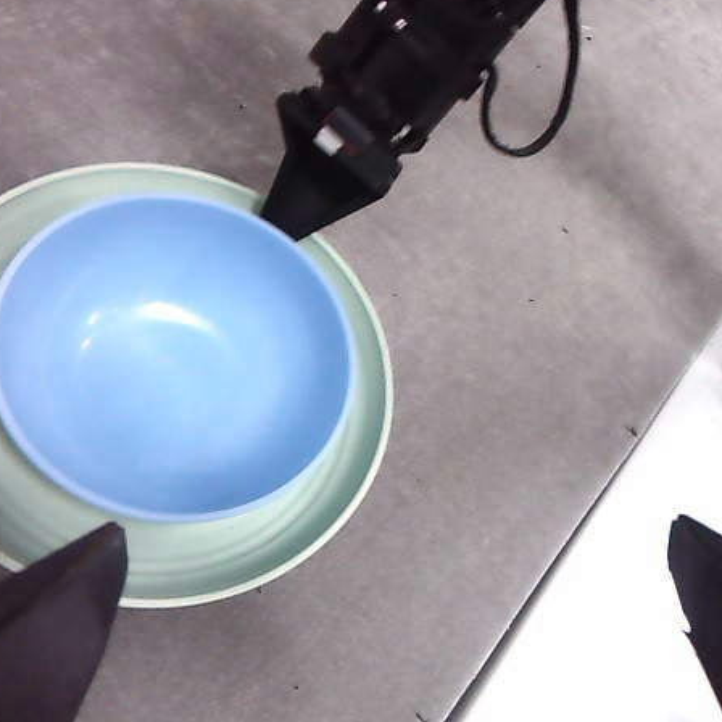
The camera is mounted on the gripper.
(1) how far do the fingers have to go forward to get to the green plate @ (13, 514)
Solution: 143 millimetres
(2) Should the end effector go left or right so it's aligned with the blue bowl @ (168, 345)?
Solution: left
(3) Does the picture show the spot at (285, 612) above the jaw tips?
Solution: no
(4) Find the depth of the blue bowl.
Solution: 364 millimetres
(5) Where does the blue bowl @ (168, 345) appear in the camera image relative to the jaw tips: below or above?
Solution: above
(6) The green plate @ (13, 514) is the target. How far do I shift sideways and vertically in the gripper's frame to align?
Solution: left 152 millimetres, down 85 millimetres
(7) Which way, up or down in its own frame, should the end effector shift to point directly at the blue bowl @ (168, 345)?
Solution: down
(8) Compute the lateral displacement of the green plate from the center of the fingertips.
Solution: left 152 millimetres
